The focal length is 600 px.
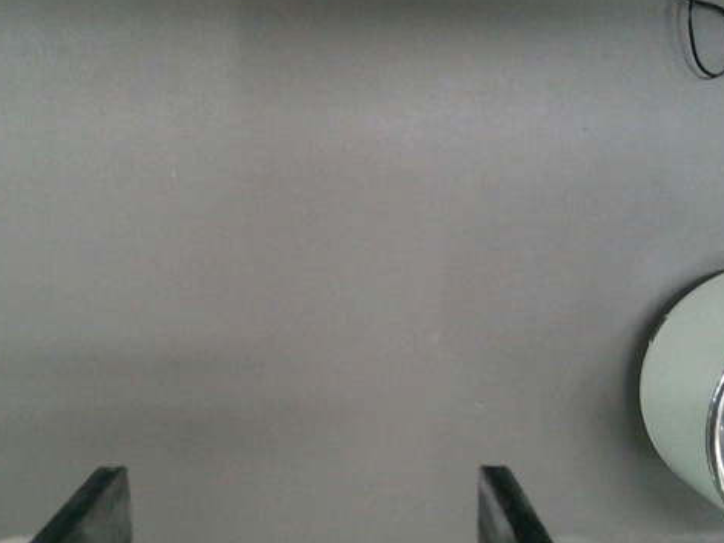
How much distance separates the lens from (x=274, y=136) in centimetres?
57.6

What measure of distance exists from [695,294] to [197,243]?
1.614 ft

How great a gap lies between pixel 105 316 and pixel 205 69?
0.27 m

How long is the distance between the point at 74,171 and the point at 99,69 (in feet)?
0.33

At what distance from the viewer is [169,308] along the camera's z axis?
59.5cm

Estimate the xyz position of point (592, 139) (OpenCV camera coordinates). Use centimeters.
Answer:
(22.4, -12.9, 59.2)

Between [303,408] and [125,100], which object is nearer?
[125,100]

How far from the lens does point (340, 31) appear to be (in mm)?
565

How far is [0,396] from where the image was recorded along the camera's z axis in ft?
1.97

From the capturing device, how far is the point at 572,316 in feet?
2.02

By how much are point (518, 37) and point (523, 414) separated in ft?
1.24

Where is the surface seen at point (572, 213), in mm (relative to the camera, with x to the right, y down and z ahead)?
(208, -58, 601)

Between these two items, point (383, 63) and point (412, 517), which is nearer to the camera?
point (383, 63)

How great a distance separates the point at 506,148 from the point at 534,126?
0.03 m

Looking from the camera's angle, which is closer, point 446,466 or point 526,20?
point 526,20

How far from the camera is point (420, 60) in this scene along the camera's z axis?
0.57 meters

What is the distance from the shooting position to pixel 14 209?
57.4cm

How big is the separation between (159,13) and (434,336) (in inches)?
16.28

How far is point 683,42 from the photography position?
22.93 inches

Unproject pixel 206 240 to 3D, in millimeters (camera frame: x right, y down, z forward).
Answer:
(-155, -31, 587)

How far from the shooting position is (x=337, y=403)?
24.35 inches
